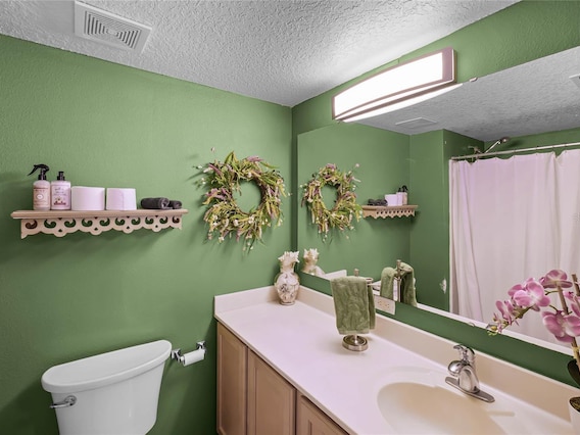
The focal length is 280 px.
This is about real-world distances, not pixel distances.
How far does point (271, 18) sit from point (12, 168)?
129cm

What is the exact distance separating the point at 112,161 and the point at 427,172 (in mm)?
1568

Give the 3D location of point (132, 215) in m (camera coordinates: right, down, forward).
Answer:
(-0.77, -0.01, 1.33)

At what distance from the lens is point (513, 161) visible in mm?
1061

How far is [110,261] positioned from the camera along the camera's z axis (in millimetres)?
1412

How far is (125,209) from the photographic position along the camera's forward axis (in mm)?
1310

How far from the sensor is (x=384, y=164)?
5.04 feet

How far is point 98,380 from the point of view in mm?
1150

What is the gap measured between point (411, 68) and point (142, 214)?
1437 millimetres

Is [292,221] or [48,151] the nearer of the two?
[48,151]

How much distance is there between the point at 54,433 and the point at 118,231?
997 millimetres

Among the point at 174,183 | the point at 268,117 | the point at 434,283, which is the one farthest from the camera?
the point at 268,117

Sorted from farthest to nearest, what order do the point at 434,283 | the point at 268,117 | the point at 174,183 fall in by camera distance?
the point at 268,117
the point at 174,183
the point at 434,283

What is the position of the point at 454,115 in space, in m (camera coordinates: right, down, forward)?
(0.71, -0.44, 1.21)

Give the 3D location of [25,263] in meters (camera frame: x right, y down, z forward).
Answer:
(-1.20, 0.21, 1.22)

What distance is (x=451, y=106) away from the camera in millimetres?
1220

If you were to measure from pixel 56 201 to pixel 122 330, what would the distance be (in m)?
0.73

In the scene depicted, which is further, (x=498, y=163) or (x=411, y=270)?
(x=411, y=270)

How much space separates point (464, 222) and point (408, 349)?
0.64 m

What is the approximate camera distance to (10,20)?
1085 millimetres

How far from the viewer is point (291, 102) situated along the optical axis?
197 cm

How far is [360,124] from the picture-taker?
1636 millimetres
